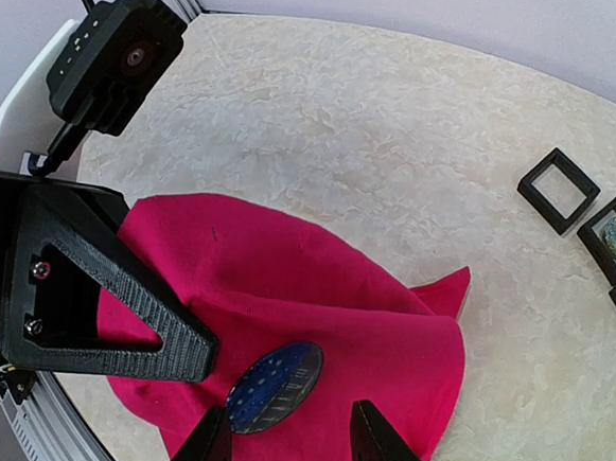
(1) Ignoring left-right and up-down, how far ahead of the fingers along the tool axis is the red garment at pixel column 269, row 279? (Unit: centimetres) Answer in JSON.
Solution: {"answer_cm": 4.1}
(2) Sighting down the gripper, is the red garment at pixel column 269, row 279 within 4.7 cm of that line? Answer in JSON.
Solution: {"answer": true}
